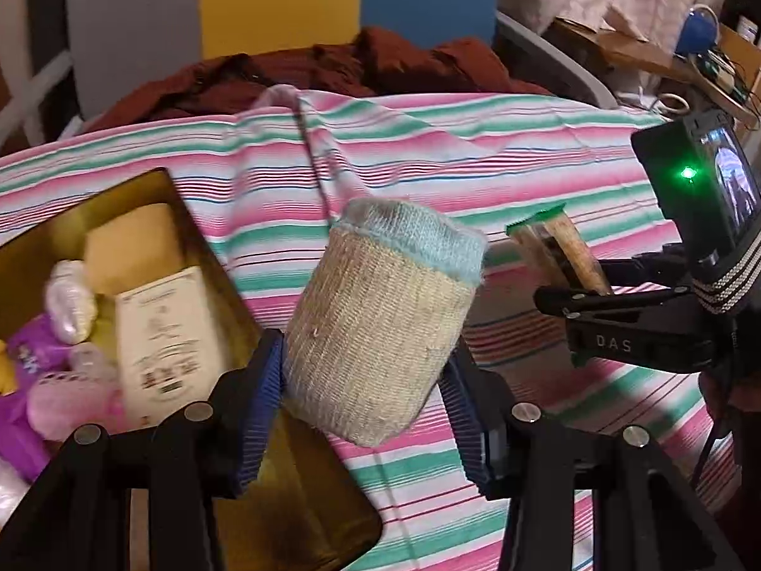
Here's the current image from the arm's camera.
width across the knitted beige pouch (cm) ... 4.4
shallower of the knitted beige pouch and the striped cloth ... knitted beige pouch
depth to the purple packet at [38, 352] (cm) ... 17.1
